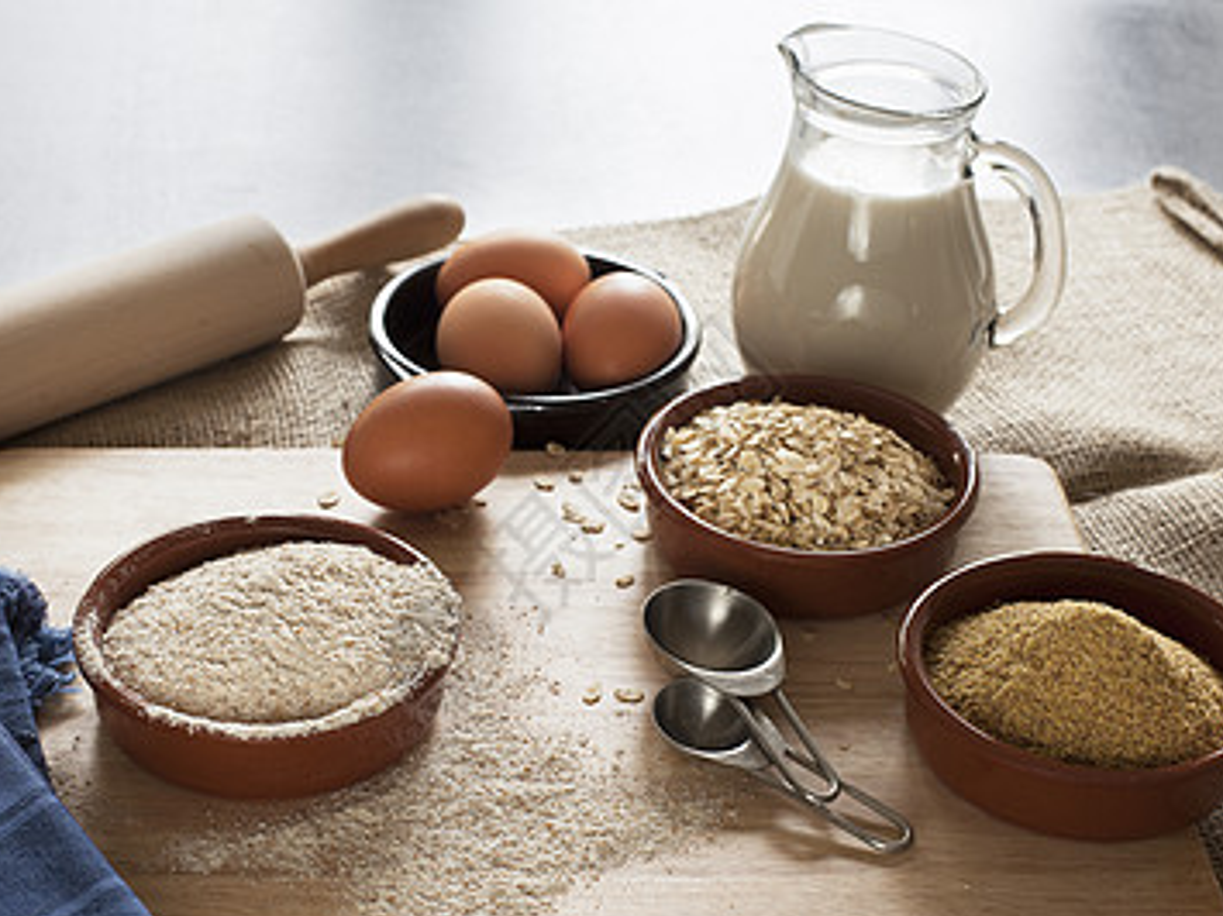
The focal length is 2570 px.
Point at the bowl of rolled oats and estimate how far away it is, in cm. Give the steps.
Position in the image: (807, 490)
Edge pixels: (639, 470), (969, 511)
Size in the image = sqrt((969 - 639)**2 + (511 - 470)**2) = 333 px
Real size ~ 12.0 cm
Depth = focal length * real size / size in the image = 2570 * 12.0 / 333 = 92.6 cm
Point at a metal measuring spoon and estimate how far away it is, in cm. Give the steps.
Position in the image: (742, 748)
Edge pixels: (656, 697), (907, 845)
Size in the image = sqrt((907 - 656)**2 + (845 - 697)**2) = 291 px
Real size ~ 9.8 cm
Depth = focal length * real size / size in the image = 2570 * 9.8 / 291 = 86.5 cm
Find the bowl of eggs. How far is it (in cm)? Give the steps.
Position in the image: (542, 335)
Edge pixels: (377, 297), (690, 363)
Size in the image = sqrt((690 - 377)**2 + (363 - 297)**2) = 320 px
Real size ~ 12.8 cm
Depth = focal length * real size / size in the image = 2570 * 12.8 / 320 = 102.8 cm
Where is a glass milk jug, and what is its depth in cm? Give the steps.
Position in the image: (887, 222)
Edge pixels: (883, 32), (890, 387)
Size in the image = sqrt((890 - 883)**2 + (387 - 32)**2) = 355 px
Real size ~ 13.6 cm
Depth = focal length * real size / size in the image = 2570 * 13.6 / 355 = 98.5 cm
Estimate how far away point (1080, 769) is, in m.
0.808
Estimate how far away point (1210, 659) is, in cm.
86.4
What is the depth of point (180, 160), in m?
1.383
